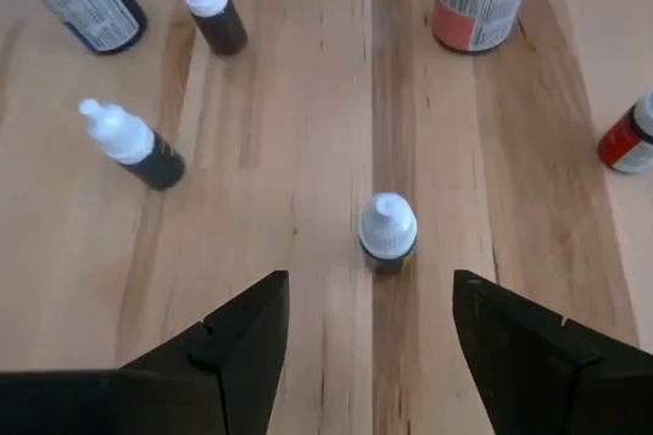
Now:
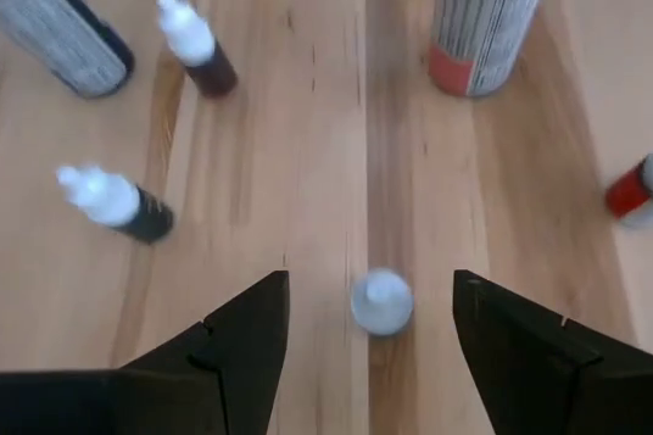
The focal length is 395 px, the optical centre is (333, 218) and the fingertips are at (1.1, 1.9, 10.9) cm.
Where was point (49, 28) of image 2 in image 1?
out of view
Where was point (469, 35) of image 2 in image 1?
out of view
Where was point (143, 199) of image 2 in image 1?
[157, 140]
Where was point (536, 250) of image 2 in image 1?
[533, 194]
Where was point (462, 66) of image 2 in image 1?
[465, 20]
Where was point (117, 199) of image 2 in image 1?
[133, 136]
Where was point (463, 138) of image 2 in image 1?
[465, 92]
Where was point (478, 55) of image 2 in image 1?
[479, 10]
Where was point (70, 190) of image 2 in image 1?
[90, 121]
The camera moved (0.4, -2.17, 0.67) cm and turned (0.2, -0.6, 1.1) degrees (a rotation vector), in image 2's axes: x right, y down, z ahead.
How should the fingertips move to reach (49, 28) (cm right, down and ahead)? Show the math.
Same point in image 1: out of view, so can't triangulate
Estimated depth: about 15.8 cm
Right of the camera: about -11.5 cm
Down from the camera: about -7.7 cm
Offset = (right, down, depth) - fingertips = (-11.5, -7.7, 15.8) - (1.1, 1.9, 10.9) = (-12.6, -9.6, 4.9) cm
Is that point where the fingertips would close? no
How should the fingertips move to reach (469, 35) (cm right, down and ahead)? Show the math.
Same point in image 1: out of view, so can't triangulate
Estimated depth: about 13.9 cm
Right of the camera = (x - centre x) * depth / focal length = (469 - 333) * 13.9 / 395 = 4.8 cm
Down from the camera = (y - centre y) * depth / focal length = (35 - 218) * 13.9 / 395 = -6.4 cm
Offset = (right, down, depth) - fingertips = (4.8, -6.4, 13.9) - (1.1, 1.9, 10.9) = (3.7, -8.3, 3.0) cm
Is that point where the fingertips would close? no
